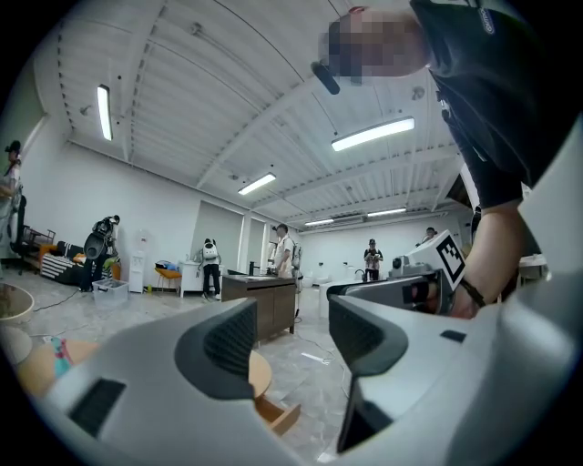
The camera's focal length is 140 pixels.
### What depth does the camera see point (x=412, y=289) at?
about 0.113 m

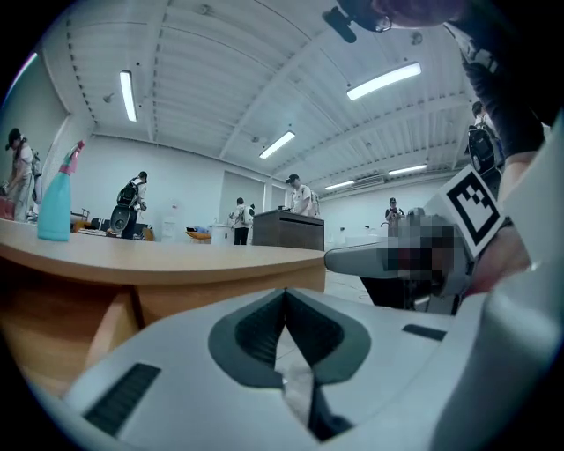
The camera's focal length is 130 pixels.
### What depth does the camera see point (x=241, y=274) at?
about 0.160 m

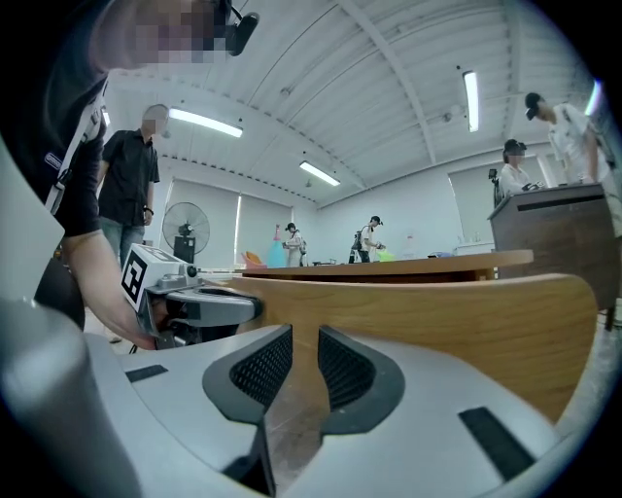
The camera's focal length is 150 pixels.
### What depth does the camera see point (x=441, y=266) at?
about 0.099 m

